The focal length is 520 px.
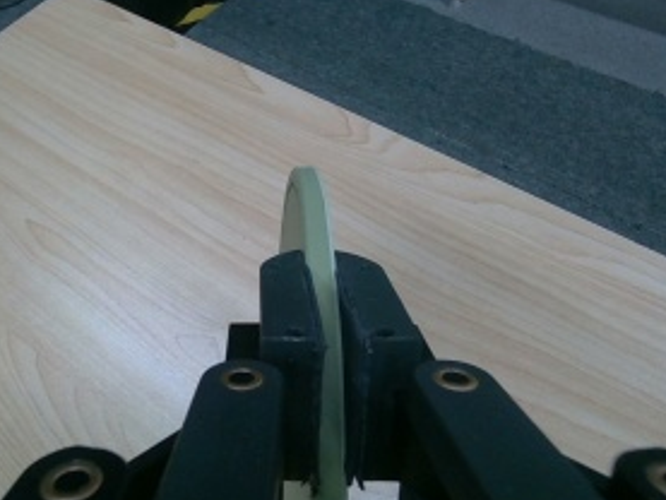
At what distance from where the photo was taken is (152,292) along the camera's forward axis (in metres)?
0.28

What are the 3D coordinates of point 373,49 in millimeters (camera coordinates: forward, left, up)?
(1274, -94, 478)

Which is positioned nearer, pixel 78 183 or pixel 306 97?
pixel 78 183

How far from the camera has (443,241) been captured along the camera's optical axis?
0.995ft

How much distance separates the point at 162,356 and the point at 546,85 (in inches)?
47.10

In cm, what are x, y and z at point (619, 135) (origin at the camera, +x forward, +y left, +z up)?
(116.2, -58.8, 23.7)

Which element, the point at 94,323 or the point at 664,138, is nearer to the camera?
the point at 94,323

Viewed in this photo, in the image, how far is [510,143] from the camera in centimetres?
113.7

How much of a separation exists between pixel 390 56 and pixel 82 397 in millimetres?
1175

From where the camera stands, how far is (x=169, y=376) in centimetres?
25.3

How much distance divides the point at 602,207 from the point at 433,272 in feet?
2.96

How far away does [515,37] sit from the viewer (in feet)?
4.30

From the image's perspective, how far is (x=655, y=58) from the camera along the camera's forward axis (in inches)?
50.72

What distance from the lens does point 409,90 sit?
1.21 meters

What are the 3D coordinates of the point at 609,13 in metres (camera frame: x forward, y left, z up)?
(1.368, -0.668, 0.578)

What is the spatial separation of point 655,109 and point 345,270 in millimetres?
1329

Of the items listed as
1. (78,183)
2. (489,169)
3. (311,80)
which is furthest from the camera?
(311,80)

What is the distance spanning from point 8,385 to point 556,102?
1220mm

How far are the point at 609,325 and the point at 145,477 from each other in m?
0.28

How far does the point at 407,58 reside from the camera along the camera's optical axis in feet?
4.14

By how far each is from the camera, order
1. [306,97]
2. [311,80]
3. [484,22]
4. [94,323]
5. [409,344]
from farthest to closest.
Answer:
[484,22], [311,80], [306,97], [94,323], [409,344]

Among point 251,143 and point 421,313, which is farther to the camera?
point 251,143

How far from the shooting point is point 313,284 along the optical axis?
0.311 feet
